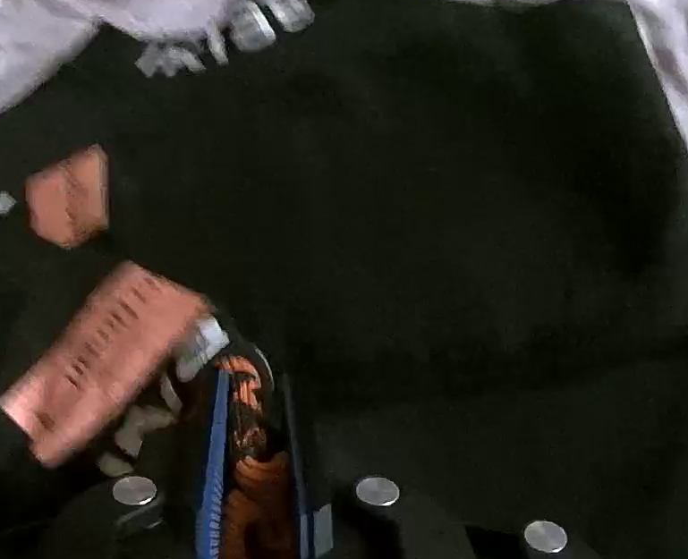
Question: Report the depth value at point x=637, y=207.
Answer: 15.2 cm

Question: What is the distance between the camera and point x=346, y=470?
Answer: 8.9 cm

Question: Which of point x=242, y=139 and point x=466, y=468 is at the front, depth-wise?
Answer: point x=466, y=468

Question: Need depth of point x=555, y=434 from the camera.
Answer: 12.9 cm

